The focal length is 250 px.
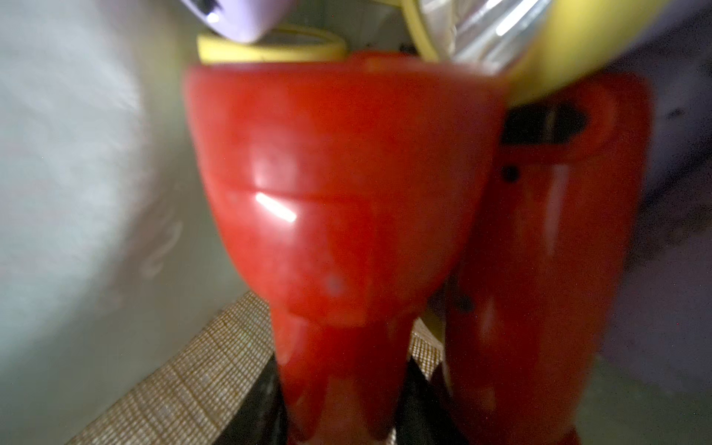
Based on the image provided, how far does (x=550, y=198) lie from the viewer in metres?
0.059

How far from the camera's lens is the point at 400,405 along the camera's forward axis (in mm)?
76

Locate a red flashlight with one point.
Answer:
(338,193)

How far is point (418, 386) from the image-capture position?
0.073m

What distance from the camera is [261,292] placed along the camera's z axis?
2.16 inches

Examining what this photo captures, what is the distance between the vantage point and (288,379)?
0.064 m

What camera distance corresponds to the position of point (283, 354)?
0.062 m

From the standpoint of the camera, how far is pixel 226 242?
0.190 feet

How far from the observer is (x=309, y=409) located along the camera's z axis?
6.4 cm
